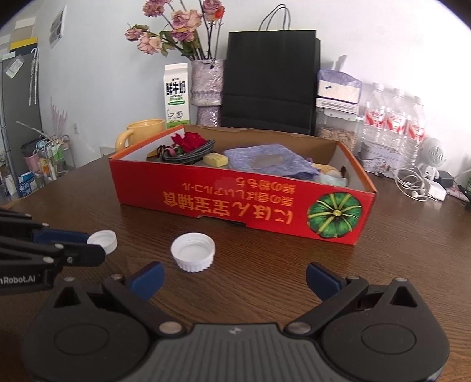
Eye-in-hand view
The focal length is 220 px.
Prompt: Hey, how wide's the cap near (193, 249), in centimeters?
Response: About 4.1cm, judging by the image.

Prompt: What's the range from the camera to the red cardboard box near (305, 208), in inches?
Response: Roughly 8.7in from the viewpoint.

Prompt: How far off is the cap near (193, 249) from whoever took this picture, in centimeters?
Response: 20.9cm.

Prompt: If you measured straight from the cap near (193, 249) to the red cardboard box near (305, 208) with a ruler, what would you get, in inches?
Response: Best guess: 4.8in.

